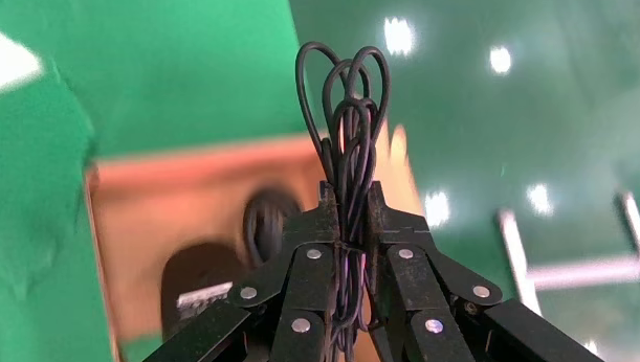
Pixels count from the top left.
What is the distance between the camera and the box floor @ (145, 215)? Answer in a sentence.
The camera is 12.7 inches from the box floor @ (145, 215).
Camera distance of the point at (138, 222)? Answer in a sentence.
It's about 12.6 inches away.
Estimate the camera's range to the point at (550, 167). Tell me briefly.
62.9 inches.
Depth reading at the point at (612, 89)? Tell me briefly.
72.0 inches.
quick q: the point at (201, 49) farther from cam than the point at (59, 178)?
Yes.
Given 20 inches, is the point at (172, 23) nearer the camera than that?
Yes.
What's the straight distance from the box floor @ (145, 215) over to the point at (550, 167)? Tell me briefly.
About 62.2 inches apart.
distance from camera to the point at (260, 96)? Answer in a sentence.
The point at (260, 96) sits about 16.0 inches away.
